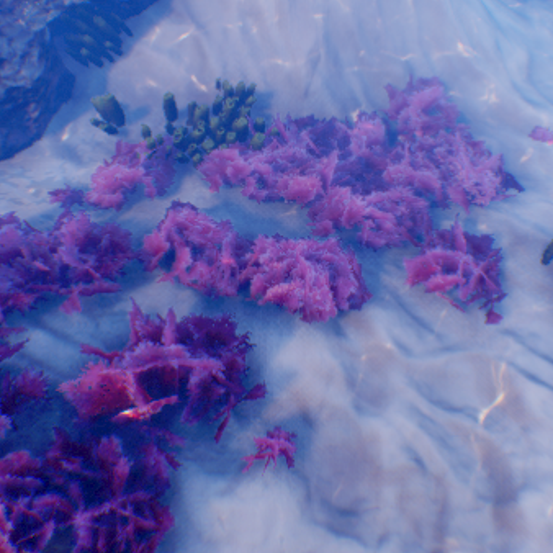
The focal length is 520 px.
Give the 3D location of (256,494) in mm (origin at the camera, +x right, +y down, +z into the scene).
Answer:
(-153, 1678, 4396)

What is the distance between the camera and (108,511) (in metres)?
3.65

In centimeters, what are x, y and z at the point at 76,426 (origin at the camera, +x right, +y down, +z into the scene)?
(-159, 116, 442)

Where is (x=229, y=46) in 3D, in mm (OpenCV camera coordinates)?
(-734, -3654, 7879)

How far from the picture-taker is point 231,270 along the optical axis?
5.89 meters

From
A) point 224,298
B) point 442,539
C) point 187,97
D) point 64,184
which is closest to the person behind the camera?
point 442,539

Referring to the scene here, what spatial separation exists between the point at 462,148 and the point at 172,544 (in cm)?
649

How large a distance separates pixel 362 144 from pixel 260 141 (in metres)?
1.57

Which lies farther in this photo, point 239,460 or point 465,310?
point 465,310

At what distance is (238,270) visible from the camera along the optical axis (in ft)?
18.9

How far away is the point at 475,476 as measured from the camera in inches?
185

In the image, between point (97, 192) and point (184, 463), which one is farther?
point (97, 192)

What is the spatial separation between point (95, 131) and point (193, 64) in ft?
6.02

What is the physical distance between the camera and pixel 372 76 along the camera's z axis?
860 centimetres

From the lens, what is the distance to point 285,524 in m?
4.28

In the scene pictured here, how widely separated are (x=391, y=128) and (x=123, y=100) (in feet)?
14.5

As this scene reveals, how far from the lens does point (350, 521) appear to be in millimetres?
4358

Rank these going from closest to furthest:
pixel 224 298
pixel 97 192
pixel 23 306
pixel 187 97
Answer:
pixel 23 306, pixel 224 298, pixel 97 192, pixel 187 97

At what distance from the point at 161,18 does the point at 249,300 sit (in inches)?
199

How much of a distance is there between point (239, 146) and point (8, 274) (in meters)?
3.60

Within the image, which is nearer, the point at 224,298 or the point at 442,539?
the point at 442,539

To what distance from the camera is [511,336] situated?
585 cm

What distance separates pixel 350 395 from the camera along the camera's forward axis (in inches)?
202
